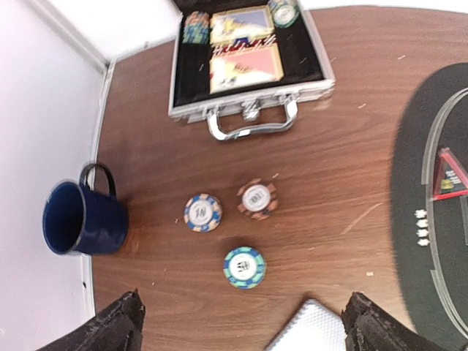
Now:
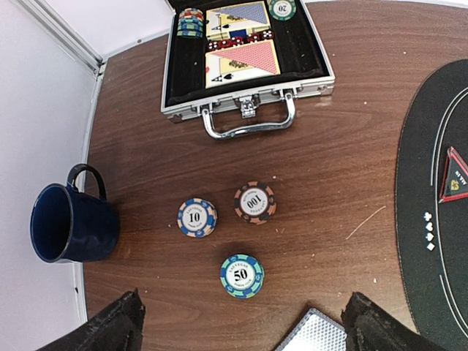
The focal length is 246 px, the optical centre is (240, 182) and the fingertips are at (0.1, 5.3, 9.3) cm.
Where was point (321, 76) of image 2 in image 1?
[320, 80]
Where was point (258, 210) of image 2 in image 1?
[259, 207]
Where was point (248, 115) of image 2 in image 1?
[249, 119]
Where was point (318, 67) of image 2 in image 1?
[317, 72]
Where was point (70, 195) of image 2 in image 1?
[83, 192]
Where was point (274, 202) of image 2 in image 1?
[275, 199]
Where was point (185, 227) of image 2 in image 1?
[191, 222]
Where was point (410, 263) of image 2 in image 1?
[403, 258]
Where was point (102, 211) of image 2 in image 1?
[112, 207]
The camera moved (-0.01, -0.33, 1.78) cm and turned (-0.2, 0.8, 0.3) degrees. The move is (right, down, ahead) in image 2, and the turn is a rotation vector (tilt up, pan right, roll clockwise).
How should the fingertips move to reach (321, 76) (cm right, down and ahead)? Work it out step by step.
Match in image 1: (320, 80)
Lens distortion: too large to triangulate
Estimated depth ≈ 24.6 cm
Right of the camera ≈ 9.0 cm
Down from the camera ≈ -11.8 cm
Offset = (right, down, depth) - fingertips = (9.0, -11.8, 24.6) - (0.1, 5.3, 9.3) = (8.9, -17.1, 15.3) cm
Between the fingers? no
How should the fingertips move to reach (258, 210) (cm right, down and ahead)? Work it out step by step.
Match in image 1: (259, 207)
Lens distortion: small
Without the rotation = (259, 207) rotated by (0.2, -0.8, -0.3) degrees = (256, 206)
Parallax in y = 206 - 210 = -4 px, too small to triangulate
Estimated depth ≈ 23.5 cm
Right of the camera = (x - centre x) * depth / focal length = (258 - 240) * 23.5 / 246 = 1.7 cm
Down from the camera = (y - centre y) * depth / focal length = (210 - 182) * 23.5 / 246 = 2.7 cm
Offset = (right, down, depth) - fingertips = (1.7, 2.7, 23.5) - (0.1, 5.3, 9.3) = (1.6, -2.6, 14.2) cm
Between the fingers? no
